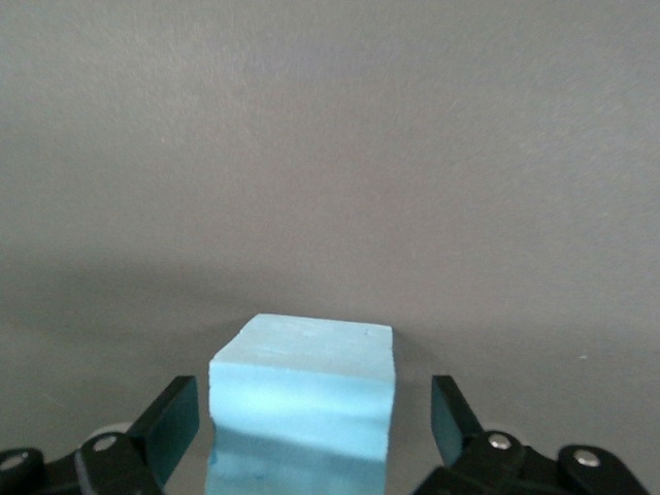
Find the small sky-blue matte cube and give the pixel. (302, 402)
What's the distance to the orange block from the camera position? I don't see an orange block.
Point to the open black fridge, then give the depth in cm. No open black fridge in view, so I can't say.
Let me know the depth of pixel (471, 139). 17.0 cm.
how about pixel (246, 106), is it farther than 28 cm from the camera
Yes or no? No.
